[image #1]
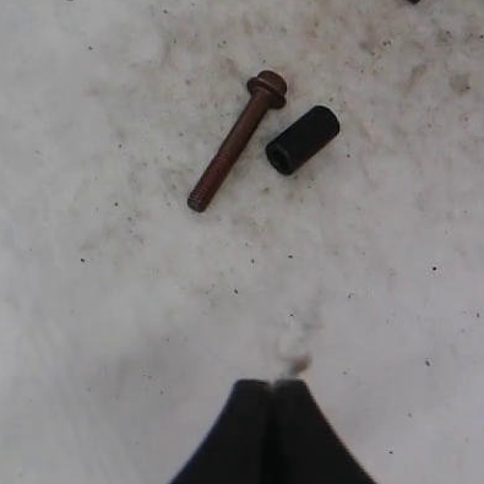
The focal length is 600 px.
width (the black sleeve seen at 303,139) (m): 0.017
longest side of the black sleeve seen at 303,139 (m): 0.038
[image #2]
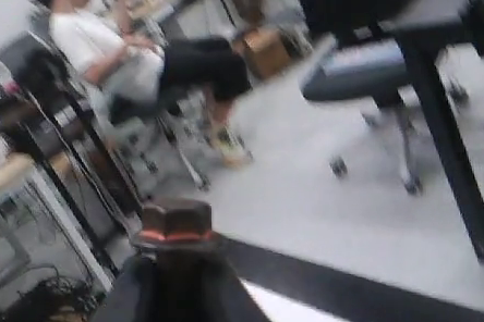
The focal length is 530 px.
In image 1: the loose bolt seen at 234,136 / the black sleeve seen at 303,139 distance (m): 0.032
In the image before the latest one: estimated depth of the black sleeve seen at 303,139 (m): 0.278
